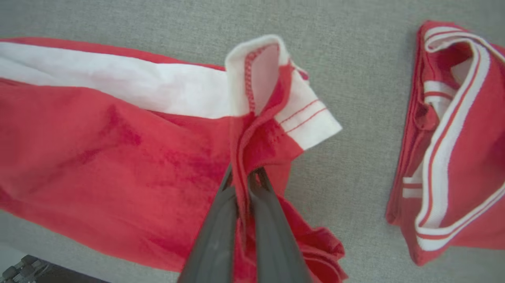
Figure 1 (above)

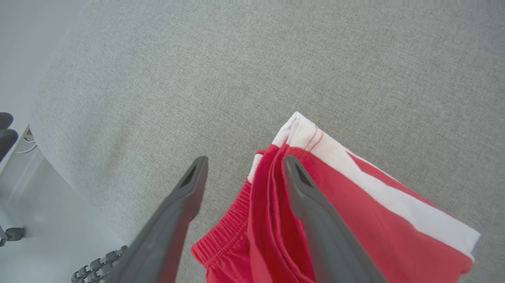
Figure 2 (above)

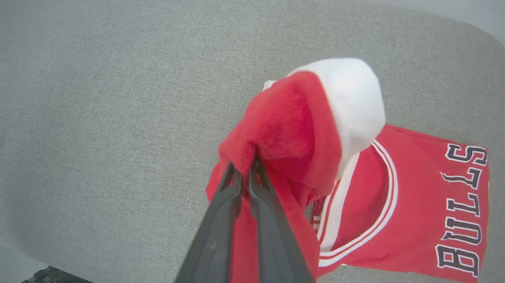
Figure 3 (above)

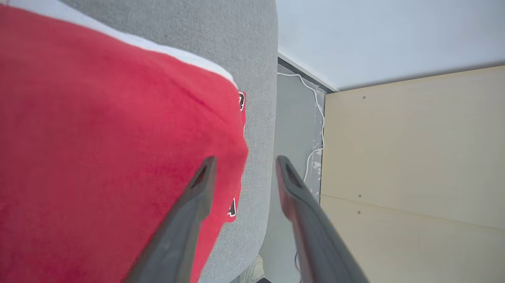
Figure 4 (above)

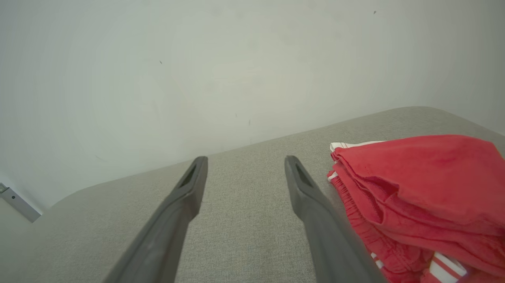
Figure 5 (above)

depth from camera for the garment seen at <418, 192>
14.9 centimeters
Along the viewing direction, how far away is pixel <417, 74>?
50.9 centimeters
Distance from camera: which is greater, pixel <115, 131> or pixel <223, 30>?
Pixel <115, 131>
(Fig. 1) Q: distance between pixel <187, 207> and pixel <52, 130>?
11.2 centimeters
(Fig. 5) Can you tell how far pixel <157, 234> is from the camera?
6.3 centimeters
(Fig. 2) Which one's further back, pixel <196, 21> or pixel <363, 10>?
Pixel <196, 21>
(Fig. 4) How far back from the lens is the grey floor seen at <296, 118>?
83.6 centimeters
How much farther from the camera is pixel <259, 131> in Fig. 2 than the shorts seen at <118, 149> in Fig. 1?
3.7 centimeters
